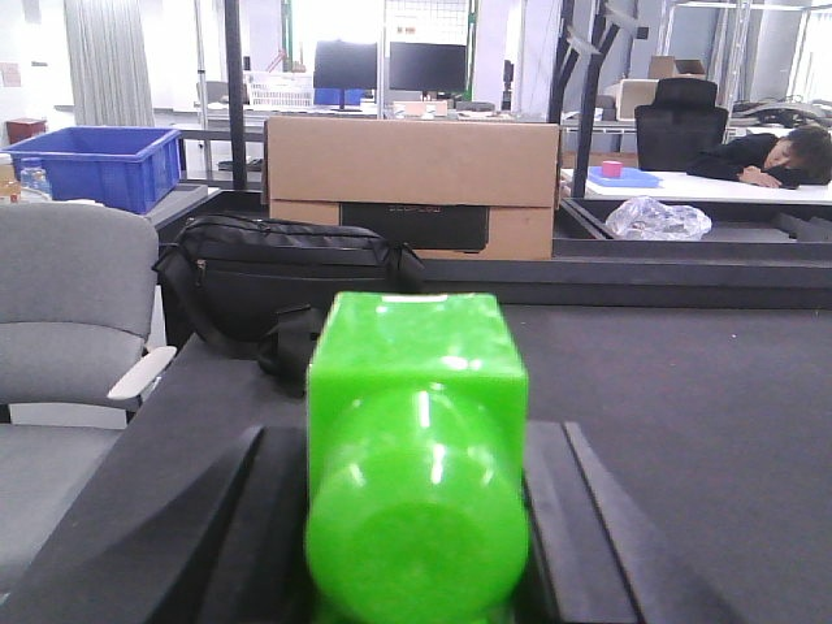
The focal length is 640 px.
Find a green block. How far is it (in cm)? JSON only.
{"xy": [417, 529], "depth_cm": 7.5}
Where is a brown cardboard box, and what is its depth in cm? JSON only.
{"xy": [328, 163], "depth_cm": 98.1}
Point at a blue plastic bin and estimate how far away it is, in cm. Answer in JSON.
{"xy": [122, 168], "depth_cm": 151.0}
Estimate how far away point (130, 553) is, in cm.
7.3
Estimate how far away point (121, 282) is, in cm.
123.0
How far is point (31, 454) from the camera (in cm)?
118.3
